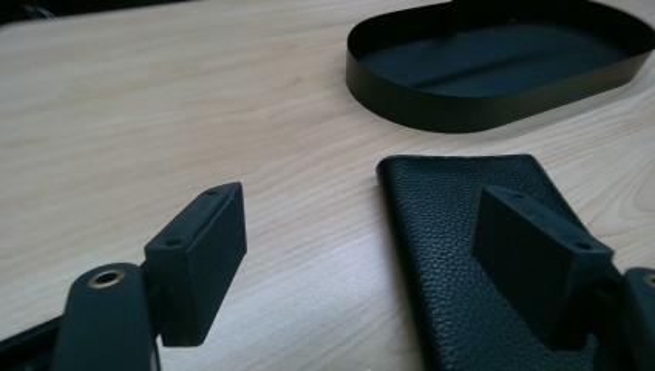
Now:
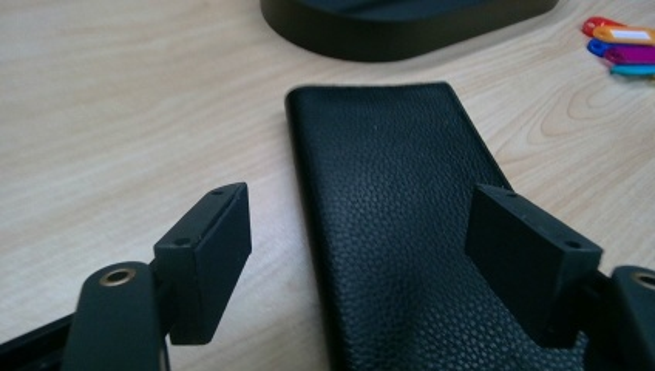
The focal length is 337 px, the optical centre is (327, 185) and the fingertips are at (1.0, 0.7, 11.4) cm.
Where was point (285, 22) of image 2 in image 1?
[369, 96]
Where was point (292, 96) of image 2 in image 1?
[384, 164]
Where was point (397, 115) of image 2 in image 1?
[485, 185]
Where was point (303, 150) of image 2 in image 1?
[395, 212]
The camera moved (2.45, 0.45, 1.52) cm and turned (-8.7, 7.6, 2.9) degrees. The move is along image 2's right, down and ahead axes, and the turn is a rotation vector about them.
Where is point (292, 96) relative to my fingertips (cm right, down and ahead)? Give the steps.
In image 1: (384, 164)
Lens distortion: small
With the camera's turn undone = (384, 164) rotated by (8.7, -7.6, -2.9) degrees = (337, 111)
Disparity in x = 337 − 292 = 45 px
Pixels from centre = 337 − 327 = 10 px
Depth = (focal length × move right − pixels from centre × move ahead) / disparity = (337 × 2.45 − 10 × 1.52) / 45 = (825.65 − 15.2) / 45 = 810.45 / 45 = 18.0 cm
Right of the camera = (x − centre x) × depth / focal length = (292 − 327) × 18.0 / 337 = -1.9 cm
Down from the camera = (y − centre y) × depth / focal length = (96 − 185) × 18.0 / 337 = -4.8 cm
From the fingertips = (right, down, depth) − fingertips = (-1.9, -4.8, 18.0) − (1.0, 0.7, 11.4) = (-2.9, -5.5, 6.6) cm
Between the fingers? no
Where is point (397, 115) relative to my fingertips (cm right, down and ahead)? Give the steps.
In image 1: (485, 185)
Lens distortion: small
With the camera's turn undone = (485, 185) rotated by (8.7, -7.6, -2.9) degrees = (434, 128)
Disparity in x = 434 − 397 = 37 px
Pixels from centre = 434 − 327 = 107 px
Depth = (focal length × move right − pixels from centre × move ahead) / disparity = (337 × 2.45 − 107 × 1.52) / 37 = (825.65 − 162.64) / 37 = 663.01 / 37 = 17.9 cm
Right of the camera = (x − centre x) × depth / focal length = (397 − 327) × 17.9 / 337 = 3.7 cm
Down from the camera = (y − centre y) × depth / focal length = (115 − 185) × 17.9 / 337 = -3.7 cm
From the fingertips = (right, down, depth) − fingertips = (3.7, -3.7, 17.9) − (1.0, 0.7, 11.4) = (2.7, -4.4, 6.5) cm
Between the fingers? no
